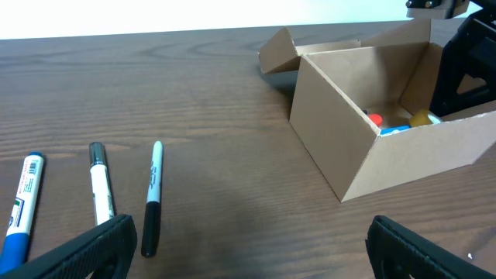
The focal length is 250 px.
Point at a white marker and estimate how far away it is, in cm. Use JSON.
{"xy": [102, 197], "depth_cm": 23.8}
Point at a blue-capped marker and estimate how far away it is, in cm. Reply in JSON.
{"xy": [14, 251], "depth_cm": 20.2}
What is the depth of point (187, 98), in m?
0.382
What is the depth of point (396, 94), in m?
0.381
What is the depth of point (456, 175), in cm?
29.5
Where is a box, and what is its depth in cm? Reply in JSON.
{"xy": [377, 78], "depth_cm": 34.7}
